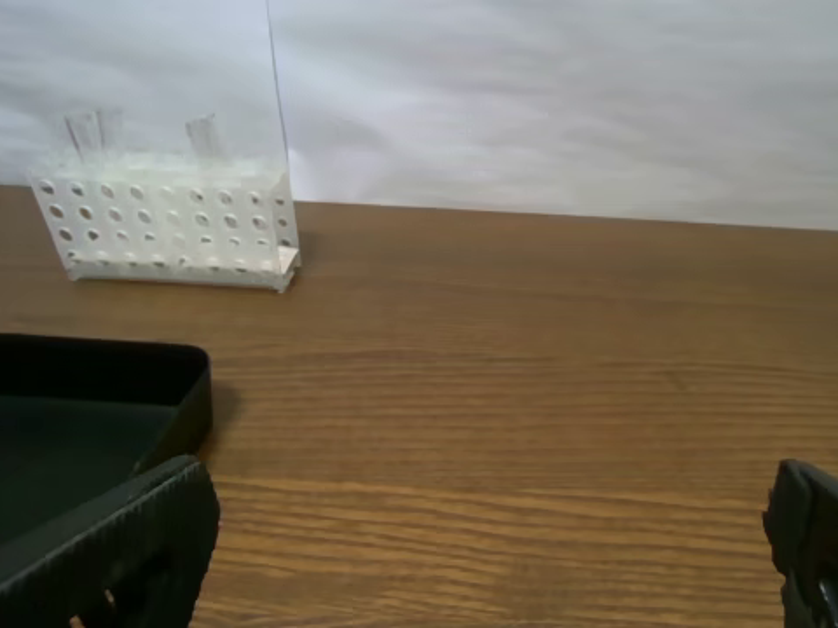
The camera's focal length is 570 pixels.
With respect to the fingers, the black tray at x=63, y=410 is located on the left.
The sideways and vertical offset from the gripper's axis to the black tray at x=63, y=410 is 25.7 cm to the left and 13.4 cm down.
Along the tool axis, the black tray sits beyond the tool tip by 19.3 cm.
